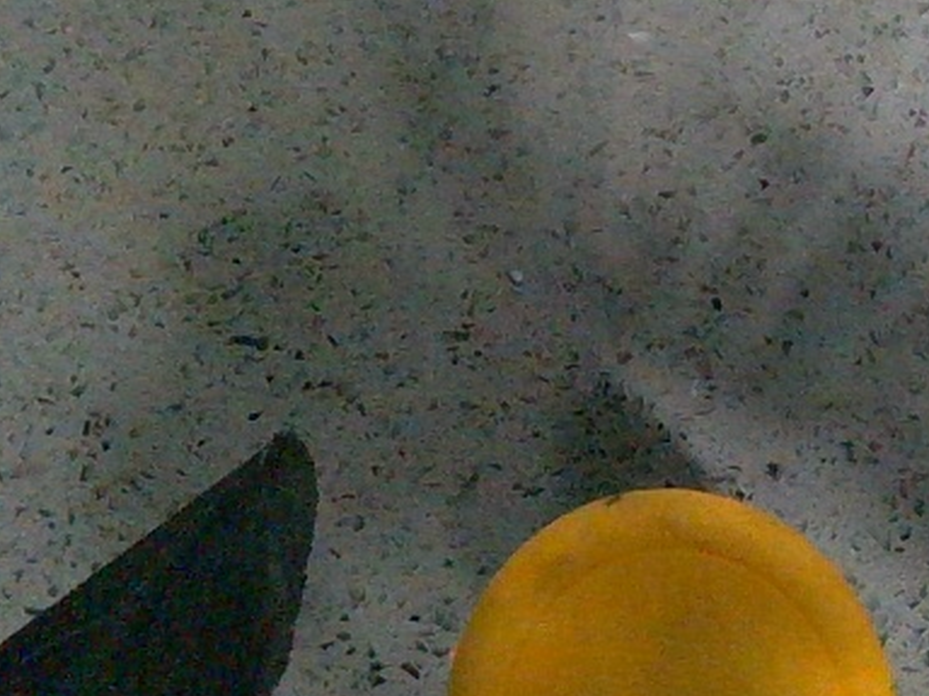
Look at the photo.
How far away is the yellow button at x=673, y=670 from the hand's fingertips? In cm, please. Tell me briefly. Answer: The separation between the fingertips and the yellow button at x=673, y=670 measures 2.3 centimetres.
